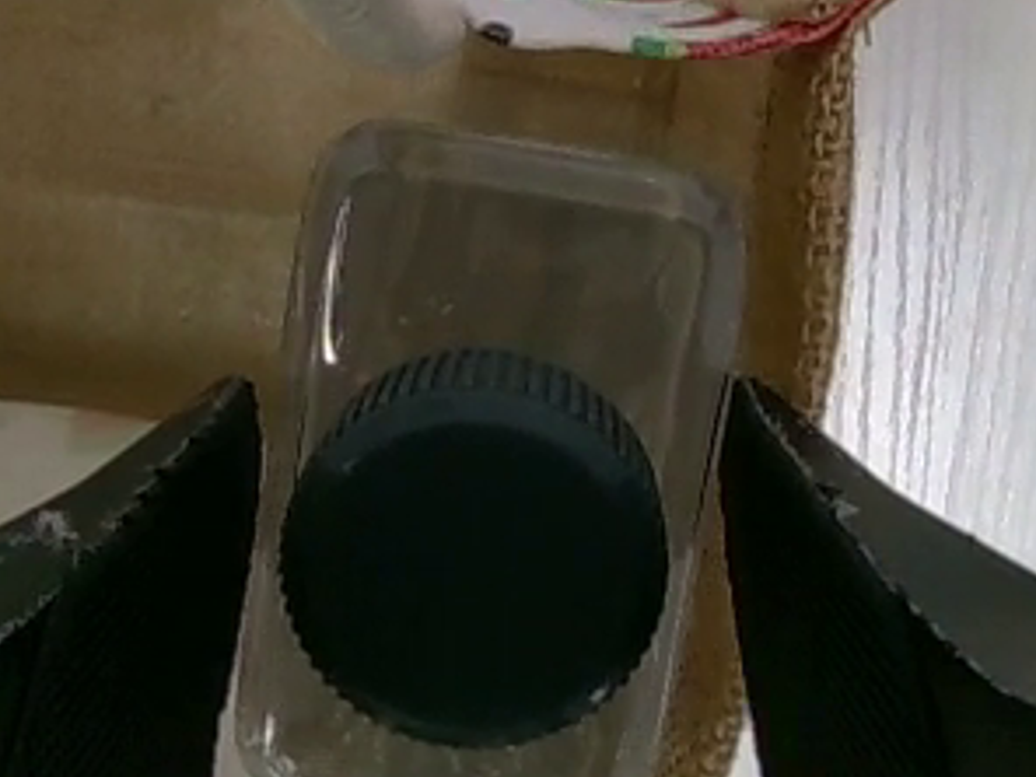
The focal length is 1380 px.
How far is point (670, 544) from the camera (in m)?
0.131
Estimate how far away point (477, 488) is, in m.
0.118
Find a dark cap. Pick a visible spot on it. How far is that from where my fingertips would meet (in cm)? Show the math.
Where the fingertips would meet: pixel (483, 398), depth ≈ 14.9 cm
Dark cap: pixel (474, 523), depth ≈ 11.8 cm
Ahead = object depth - fingertip depth = 11.8 - 14.9 = -3.1 cm
Right of the fingertips ≈ 0.0 cm
Down from the fingertips ≈ 0.7 cm
Distance = √(ahead² + right² + down²) = √((-3.1)² + 0.0² + 0.7²) = 3.2 cm
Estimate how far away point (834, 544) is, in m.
0.099
